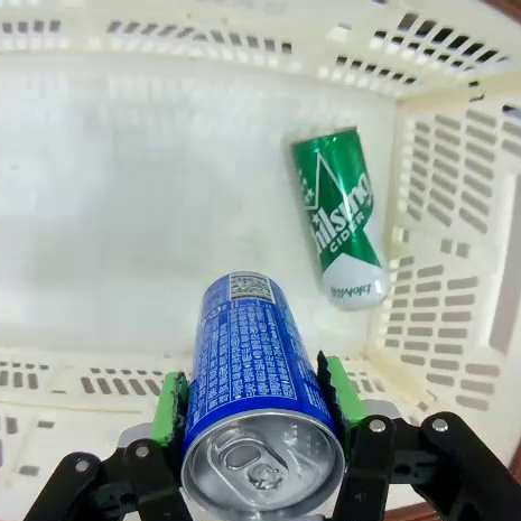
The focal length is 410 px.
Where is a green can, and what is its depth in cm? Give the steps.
Position in the image: (341, 219)
Edge pixels: (310, 228), (372, 213)
Apparent span = √((372 - 310)² + (228 - 213)²) = 64 px
Physical span ≈ 4.7 cm
Depth = focal length × physical span / apparent span = 410 × 4.7 / 64 = 30.1 cm
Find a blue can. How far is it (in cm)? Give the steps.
Position in the image: (252, 346)
Edge pixels: (190, 392), (325, 403)
Apparent span = √((325 - 190)² + (403 - 392)²) = 135 px
Physical span ≈ 4.6 cm
Depth = focal length × physical span / apparent span = 410 × 4.6 / 135 = 14.0 cm
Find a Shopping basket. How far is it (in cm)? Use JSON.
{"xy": [461, 281], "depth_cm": 24.3}
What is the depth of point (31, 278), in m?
0.291
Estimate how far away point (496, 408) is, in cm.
19.4
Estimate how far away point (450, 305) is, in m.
0.252
